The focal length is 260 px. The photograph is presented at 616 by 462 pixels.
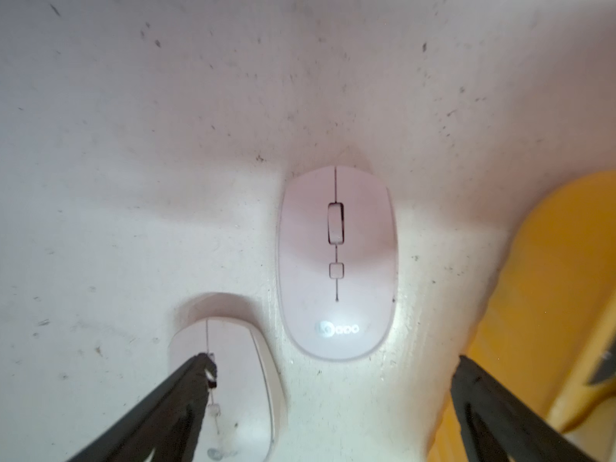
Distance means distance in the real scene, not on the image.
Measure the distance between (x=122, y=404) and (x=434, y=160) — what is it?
0.247 m

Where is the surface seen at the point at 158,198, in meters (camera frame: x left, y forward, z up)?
(0.079, 0.144, 0.016)

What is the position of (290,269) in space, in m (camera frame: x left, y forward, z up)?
(0.008, 0.121, -0.017)

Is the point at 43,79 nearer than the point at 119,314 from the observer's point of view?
Yes

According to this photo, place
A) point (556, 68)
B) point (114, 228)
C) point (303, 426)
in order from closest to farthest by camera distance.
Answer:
1. point (556, 68)
2. point (114, 228)
3. point (303, 426)

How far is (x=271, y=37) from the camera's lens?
0.117m

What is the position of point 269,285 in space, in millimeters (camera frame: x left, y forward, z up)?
(21, 152, -29)

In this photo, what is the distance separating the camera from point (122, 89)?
0.428 feet

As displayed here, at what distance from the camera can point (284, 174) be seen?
13.4 cm

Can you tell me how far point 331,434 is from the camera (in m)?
0.180

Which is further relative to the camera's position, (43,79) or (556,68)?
(43,79)

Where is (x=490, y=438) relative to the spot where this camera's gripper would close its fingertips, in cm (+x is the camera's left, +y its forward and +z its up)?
(-4.8, -2.0, -1.0)

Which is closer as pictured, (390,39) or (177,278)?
(390,39)

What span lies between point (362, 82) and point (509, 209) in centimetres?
9.6

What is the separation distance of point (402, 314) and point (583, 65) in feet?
0.464

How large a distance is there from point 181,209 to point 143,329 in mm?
80

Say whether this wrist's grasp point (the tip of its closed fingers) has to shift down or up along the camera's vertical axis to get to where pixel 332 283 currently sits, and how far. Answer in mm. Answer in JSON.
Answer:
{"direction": "up", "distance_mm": 27}

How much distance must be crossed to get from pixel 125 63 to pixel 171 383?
133mm

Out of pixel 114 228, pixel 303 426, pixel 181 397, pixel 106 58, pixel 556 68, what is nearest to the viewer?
pixel 181 397

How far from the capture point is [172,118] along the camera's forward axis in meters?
0.132

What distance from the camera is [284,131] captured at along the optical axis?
12.8cm

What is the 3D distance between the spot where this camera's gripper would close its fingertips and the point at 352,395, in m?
0.093

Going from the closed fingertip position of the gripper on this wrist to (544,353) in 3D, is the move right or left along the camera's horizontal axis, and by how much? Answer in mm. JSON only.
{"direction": "right", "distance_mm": 79}

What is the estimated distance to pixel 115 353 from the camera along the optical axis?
0.177 metres

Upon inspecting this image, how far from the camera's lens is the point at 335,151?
128 millimetres

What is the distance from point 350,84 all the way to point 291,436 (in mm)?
212

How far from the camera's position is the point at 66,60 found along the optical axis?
13.0 centimetres
